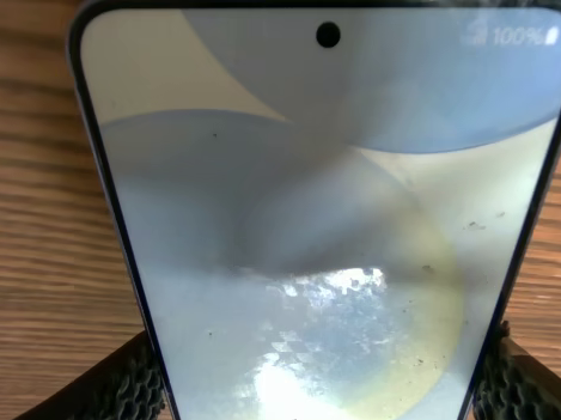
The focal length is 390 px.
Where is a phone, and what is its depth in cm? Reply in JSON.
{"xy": [325, 135], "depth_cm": 6.3}
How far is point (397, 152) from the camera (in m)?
0.064
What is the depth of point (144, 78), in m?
0.060
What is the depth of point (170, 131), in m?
0.064
